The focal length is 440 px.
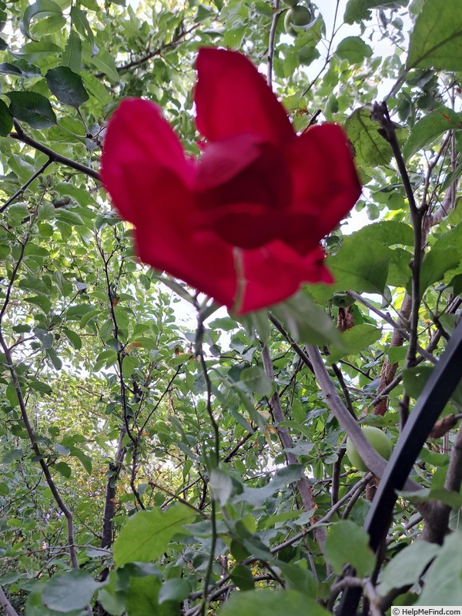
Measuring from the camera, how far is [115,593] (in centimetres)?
37

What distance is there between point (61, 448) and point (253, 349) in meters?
0.66

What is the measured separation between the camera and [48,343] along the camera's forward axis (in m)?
1.32

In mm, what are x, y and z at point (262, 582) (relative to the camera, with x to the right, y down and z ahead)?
(181, 1554, 2488)

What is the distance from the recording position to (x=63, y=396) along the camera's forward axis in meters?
4.33

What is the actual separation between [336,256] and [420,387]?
14 cm

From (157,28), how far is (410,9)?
1.03m

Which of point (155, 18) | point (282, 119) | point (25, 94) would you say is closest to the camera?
point (282, 119)

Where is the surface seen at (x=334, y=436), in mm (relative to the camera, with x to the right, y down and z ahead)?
(252, 312, 1069)

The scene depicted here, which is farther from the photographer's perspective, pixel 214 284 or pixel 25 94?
pixel 25 94

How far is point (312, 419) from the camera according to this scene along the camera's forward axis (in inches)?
59.9

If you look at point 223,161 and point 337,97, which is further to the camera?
point 337,97

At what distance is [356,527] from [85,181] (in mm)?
2078

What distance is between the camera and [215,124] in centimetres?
26

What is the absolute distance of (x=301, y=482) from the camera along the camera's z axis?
0.95m

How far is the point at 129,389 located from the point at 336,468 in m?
1.66

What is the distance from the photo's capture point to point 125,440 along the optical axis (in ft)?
7.18

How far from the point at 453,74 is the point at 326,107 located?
1.15 feet

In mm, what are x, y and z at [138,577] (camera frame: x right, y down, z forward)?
(-77, 223, 364)

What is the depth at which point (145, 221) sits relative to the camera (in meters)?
0.20

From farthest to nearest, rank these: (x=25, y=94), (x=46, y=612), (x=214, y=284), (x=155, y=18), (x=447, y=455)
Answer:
1. (x=155, y=18)
2. (x=25, y=94)
3. (x=447, y=455)
4. (x=46, y=612)
5. (x=214, y=284)

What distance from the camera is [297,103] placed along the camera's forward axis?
3.39 ft
